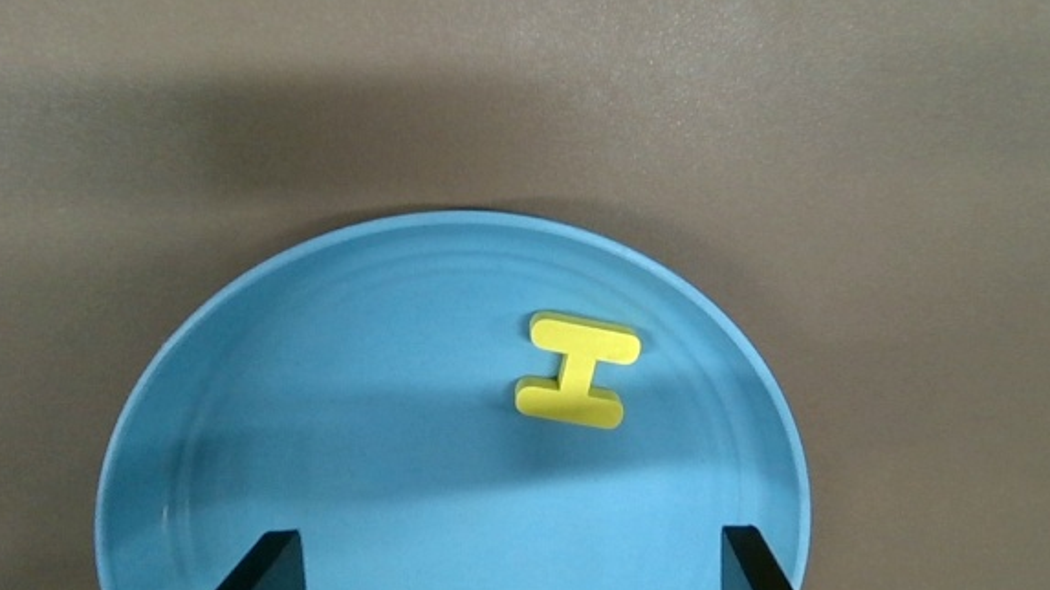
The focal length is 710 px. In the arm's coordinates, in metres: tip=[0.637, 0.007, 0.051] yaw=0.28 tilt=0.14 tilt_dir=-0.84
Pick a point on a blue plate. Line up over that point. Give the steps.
Blue plate: at (514, 565)
Spot straight below the gripper: (513, 442)
Offset right in the picture ≈ 0.000 m
Offset up in the picture ≈ -0.041 m
Picture right, in the arm's axes = (cos(yaw), sin(yaw)) = (cos(0.28), sin(0.28)) = (0.961, 0.276)
Picture up, in the arm's axes = (-sin(yaw), cos(yaw)) = (-0.276, 0.961)
Move = offset right * picture right + offset up * picture up = 0.000 * (0.961, 0.276) + (-0.041) * (-0.276, 0.961) = (0.011, -0.039) m
Target = tip + move = (0.637, 0.007) + (0.011, -0.039) = (0.648, -0.032) m
Distance to move = sqrt(0.011^2 + (-0.039)^2) = 0.041 m
Lined up before moving (within 0.02 m)? 0.041 >= 0.02, so no
